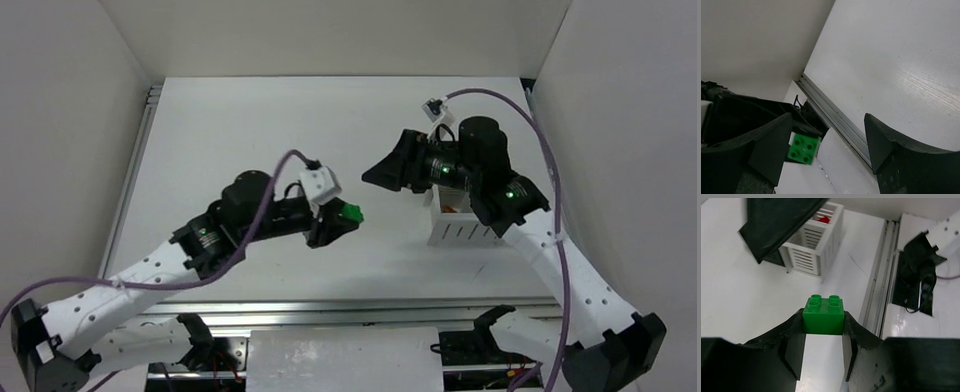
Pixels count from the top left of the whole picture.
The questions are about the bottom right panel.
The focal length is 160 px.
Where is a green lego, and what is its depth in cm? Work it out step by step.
Position in the image: (823, 312)
Edge pixels: (802, 313), (843, 315)
Apparent size = sqrt((843 - 802)^2 + (315 - 313)^2) = 41 px
Physical size: about 3.1 cm
Depth = focal length * physical size / apparent size = 160 * 3.1 / 41 = 12.1 cm
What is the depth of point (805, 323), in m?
0.12
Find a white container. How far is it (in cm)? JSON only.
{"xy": [809, 259], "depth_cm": 39.8}
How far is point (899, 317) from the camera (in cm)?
42.8
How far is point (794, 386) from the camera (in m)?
0.10
